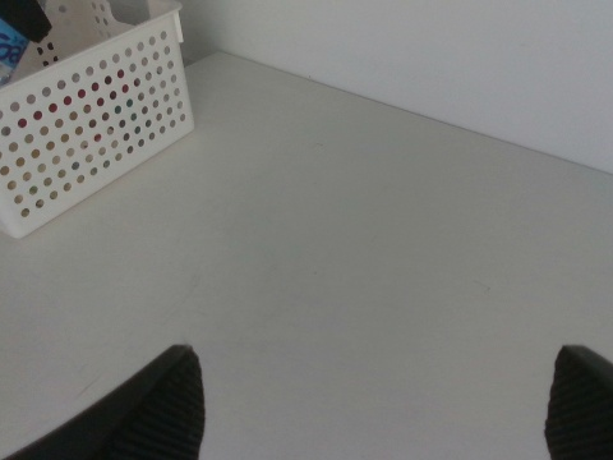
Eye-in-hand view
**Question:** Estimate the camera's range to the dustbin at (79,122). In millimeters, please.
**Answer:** Close to 559 millimeters.

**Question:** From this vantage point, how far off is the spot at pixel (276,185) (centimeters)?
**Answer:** Maybe 59.8 centimeters.

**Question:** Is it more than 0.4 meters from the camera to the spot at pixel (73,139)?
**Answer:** yes

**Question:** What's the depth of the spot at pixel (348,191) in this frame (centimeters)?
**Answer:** 57.9 centimeters.

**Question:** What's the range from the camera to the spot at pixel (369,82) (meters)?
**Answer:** 0.710 meters from the camera.

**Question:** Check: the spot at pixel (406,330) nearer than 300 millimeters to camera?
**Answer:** no

